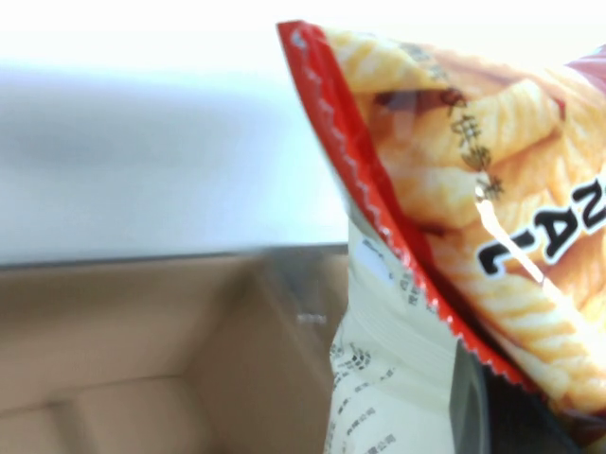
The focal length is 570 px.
Is it the case that pixel (227,51) lies farther from the camera than pixel (284,136)?
no
Which is further off, pixel (119,14) or pixel (257,367)? Answer in a sentence.
Depth comparison of pixel (119,14) and pixel (257,367): the farther is pixel (257,367).
Compute the depth of pixel (182,262) in camera coordinates. [meters] Answer in a sentence.
Pixel (182,262) lies at roughly 0.35 meters from the camera.
Please report the distance between the lens and pixel (147,256). [meters] Answer in a sentence.
Pixel (147,256) lies at roughly 0.35 meters from the camera.
the camera and pixel (28,431) less than 0.16 meters apart?
no
